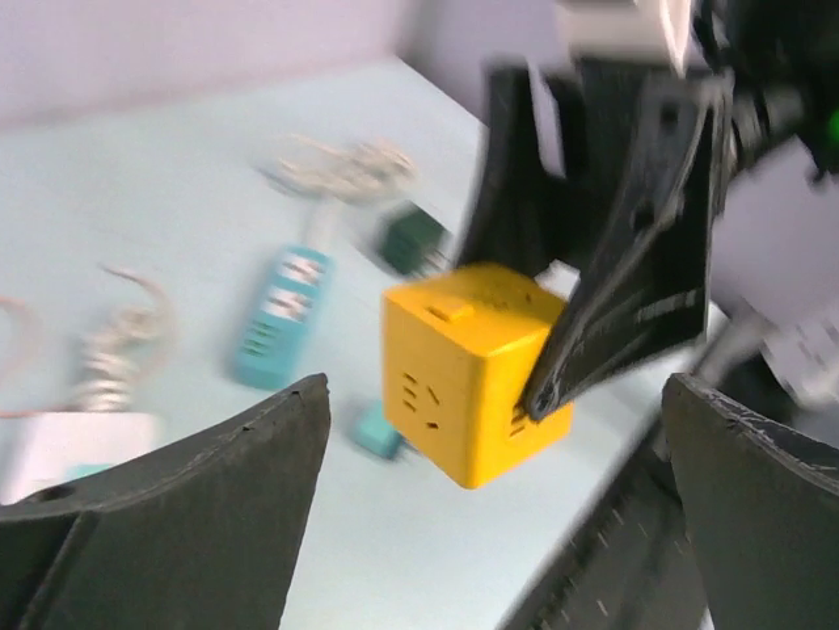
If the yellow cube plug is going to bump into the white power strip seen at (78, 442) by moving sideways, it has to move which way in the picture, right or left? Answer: left
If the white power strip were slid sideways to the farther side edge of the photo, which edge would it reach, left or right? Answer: right
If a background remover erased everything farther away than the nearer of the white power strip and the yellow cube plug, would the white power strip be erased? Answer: yes
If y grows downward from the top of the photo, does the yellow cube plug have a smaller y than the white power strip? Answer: yes
